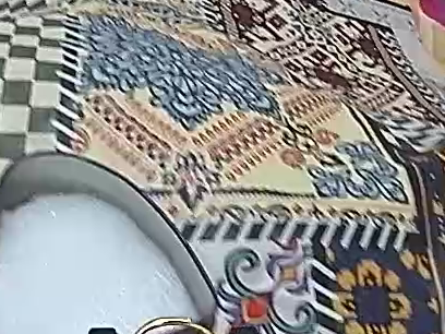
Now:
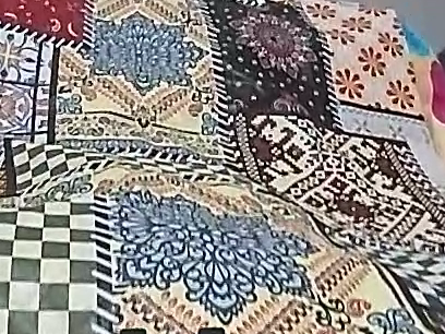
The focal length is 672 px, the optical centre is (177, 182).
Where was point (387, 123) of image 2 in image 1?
[373, 9]
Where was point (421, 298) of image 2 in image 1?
[393, 139]
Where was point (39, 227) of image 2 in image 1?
[9, 34]
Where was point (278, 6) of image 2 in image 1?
out of view
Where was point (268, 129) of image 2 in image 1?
out of view
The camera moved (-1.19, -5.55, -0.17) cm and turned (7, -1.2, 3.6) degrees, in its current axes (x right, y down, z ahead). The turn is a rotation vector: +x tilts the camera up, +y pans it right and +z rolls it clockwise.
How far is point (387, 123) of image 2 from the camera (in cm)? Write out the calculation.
In image 1: (373, 9)
Lens distortion: too large to triangulate
Depth ≈ 75.3 cm
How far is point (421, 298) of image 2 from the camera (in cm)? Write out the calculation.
In image 1: (393, 139)
Lens distortion: too large to triangulate
Depth ≈ 37.4 cm
